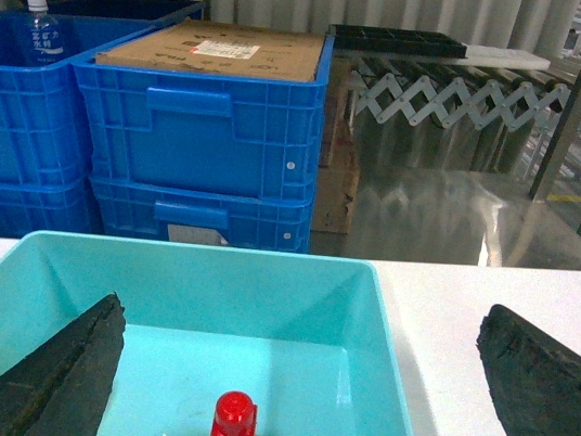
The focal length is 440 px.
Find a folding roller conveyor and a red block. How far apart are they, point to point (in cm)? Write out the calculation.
Folding roller conveyor: at (439, 101), depth ≈ 142.0 cm
Red block: at (233, 432), depth ≈ 29.8 cm
Difference across the image ≈ 79.5 cm
Depth difference = 142.0 − 29.8 = 112.2 cm
Distance = √(difference across the image² + depth difference²) = √(79.5² + 112.2²) = 137.5 cm
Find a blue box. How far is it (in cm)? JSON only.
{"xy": [343, 323], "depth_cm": 41.1}
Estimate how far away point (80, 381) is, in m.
0.080
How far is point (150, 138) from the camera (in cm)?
57.1
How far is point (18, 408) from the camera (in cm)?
6.6
